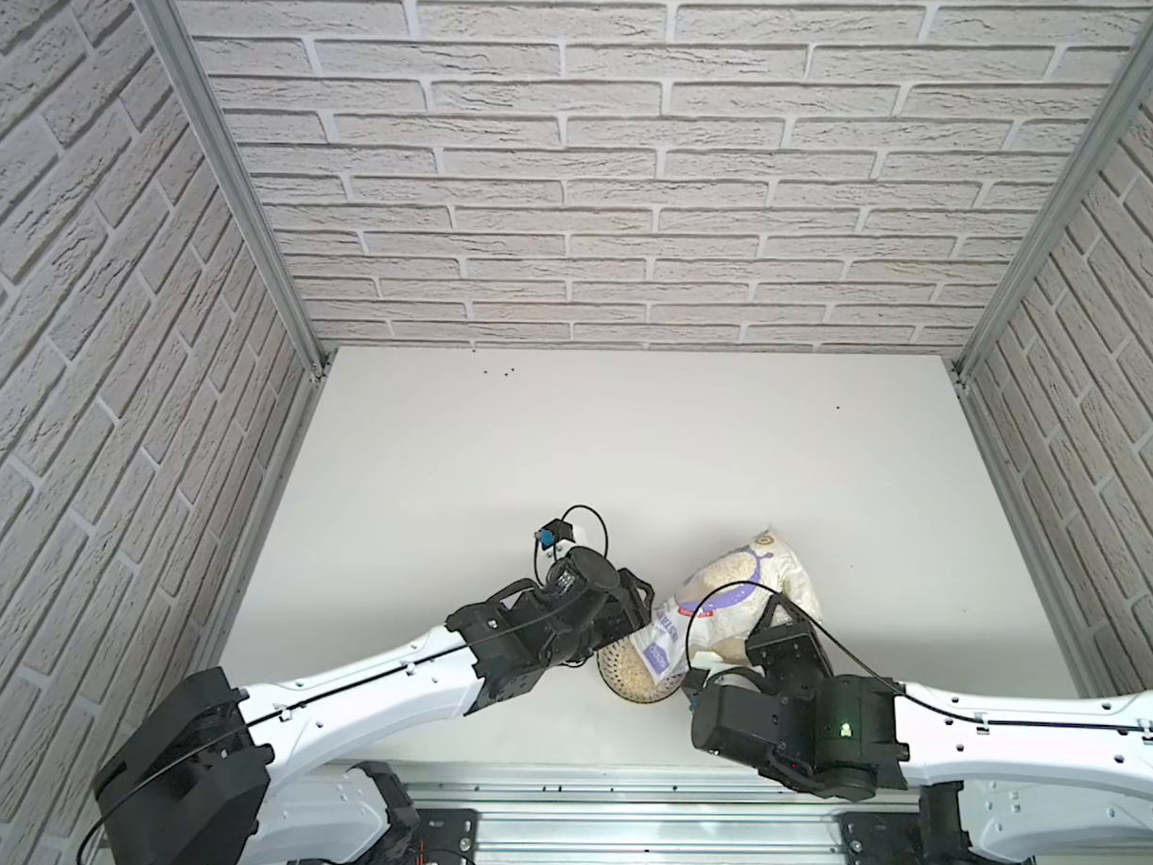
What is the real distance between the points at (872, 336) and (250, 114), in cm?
104.0
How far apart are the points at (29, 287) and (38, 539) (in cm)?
23.9
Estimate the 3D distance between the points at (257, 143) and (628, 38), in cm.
53.0
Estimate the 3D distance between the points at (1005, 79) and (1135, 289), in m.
0.315
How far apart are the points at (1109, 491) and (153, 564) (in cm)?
122.5
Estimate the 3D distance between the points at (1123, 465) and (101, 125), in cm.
128.0
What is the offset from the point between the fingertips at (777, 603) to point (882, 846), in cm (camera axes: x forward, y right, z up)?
-1.3, 11.1, -26.2
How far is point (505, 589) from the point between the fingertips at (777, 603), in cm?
30.9
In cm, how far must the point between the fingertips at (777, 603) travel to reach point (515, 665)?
32.3
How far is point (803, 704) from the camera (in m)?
0.583
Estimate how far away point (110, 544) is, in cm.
75.3
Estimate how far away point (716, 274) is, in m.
1.125
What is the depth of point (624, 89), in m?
0.888
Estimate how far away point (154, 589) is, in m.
0.832
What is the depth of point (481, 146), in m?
0.951
